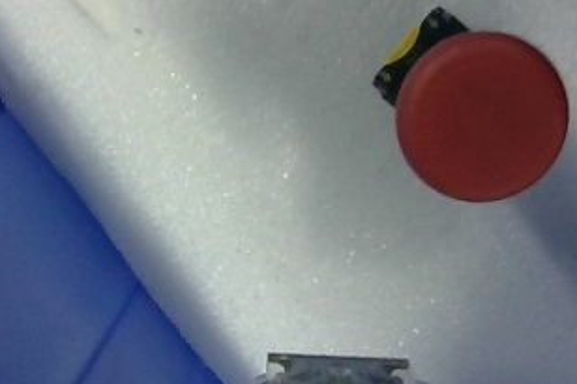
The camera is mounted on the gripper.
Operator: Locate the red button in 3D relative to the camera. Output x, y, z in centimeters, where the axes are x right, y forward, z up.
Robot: 4.3, 19.0, 1.1
